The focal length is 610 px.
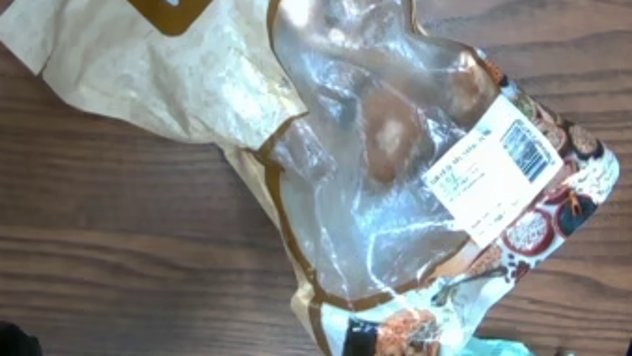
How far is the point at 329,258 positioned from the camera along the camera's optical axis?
225mm

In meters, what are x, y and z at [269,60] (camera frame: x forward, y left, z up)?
(0.207, 0.016, 0.041)

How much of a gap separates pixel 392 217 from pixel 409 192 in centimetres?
1.1

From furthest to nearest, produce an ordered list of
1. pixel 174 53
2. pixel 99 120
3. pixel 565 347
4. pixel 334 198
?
pixel 565 347 > pixel 99 120 > pixel 334 198 > pixel 174 53

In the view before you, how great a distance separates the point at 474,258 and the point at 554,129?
61mm

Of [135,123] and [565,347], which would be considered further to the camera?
[565,347]

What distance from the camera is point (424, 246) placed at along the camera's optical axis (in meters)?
0.235

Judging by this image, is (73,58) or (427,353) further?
(427,353)

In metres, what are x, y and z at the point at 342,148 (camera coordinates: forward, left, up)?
(0.223, -0.010, 0.011)

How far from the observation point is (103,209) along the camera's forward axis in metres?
0.249

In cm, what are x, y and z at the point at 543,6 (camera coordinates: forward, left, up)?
(26.7, -10.3, 7.7)

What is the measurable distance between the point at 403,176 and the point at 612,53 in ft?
0.414

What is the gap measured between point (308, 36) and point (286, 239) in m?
0.076

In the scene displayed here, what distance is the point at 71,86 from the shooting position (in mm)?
212

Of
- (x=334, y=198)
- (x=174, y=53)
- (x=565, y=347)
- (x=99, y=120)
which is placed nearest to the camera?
(x=174, y=53)

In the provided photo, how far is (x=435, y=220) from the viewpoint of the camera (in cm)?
23.5

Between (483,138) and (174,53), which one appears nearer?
(174,53)

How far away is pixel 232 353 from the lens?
10.44 inches

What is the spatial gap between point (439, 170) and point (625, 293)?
0.133 m

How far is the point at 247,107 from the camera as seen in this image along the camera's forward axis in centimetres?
20.3

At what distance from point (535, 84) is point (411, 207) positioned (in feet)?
0.300

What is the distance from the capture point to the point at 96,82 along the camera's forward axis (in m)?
0.209

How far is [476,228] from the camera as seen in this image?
237 mm
